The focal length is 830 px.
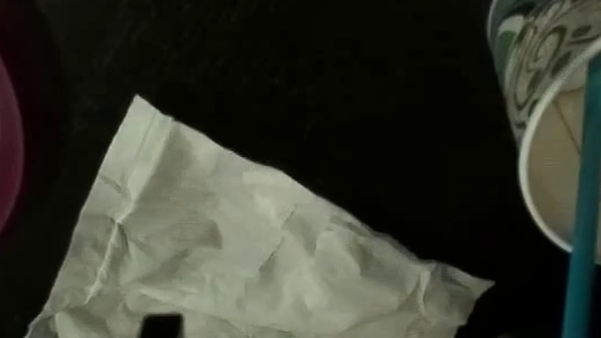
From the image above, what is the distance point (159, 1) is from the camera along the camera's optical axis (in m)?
0.344

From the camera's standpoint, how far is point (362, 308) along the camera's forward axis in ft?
1.301

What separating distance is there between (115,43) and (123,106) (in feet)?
0.093

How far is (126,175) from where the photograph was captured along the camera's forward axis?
0.364 m

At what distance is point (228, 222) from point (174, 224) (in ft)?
0.084

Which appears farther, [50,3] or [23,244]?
[23,244]

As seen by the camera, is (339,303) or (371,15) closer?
(371,15)

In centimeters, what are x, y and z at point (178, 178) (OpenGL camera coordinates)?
(-5.4, -0.4, -36.9)

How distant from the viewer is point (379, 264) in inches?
15.40

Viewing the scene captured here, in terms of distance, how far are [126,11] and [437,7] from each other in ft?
0.412

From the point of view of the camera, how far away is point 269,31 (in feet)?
1.154

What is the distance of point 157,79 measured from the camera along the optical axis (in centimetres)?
36.0

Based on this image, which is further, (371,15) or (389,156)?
(389,156)

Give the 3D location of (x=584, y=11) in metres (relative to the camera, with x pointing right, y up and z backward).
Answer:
(0.085, 0.046, -0.264)

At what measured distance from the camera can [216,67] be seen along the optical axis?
1.176 ft

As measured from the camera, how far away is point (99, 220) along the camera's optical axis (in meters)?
0.374

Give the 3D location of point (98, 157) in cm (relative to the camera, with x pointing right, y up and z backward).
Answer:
(-9.2, 0.5, -37.7)

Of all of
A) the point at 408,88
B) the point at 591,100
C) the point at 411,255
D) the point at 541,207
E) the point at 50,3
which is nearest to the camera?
the point at 541,207

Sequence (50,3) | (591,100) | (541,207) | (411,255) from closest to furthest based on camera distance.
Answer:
1. (541,207)
2. (591,100)
3. (50,3)
4. (411,255)

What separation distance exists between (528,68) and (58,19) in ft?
0.617

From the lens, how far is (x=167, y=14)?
0.347 meters

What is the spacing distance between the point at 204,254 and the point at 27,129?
103mm

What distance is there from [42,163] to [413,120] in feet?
0.545
